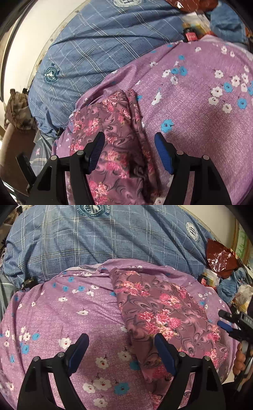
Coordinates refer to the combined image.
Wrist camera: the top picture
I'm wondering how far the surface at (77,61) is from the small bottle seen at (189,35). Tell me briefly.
Roughly 48.9 cm.
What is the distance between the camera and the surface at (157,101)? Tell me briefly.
It's about 17.2 cm away.
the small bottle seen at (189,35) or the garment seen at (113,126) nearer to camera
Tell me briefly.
I'd say the garment.
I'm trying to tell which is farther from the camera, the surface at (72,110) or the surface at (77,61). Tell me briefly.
That would be the surface at (72,110).
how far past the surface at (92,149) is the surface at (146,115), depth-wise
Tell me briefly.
Depth difference is 9.9 cm.
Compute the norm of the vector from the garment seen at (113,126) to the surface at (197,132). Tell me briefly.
roughly 15.0 cm
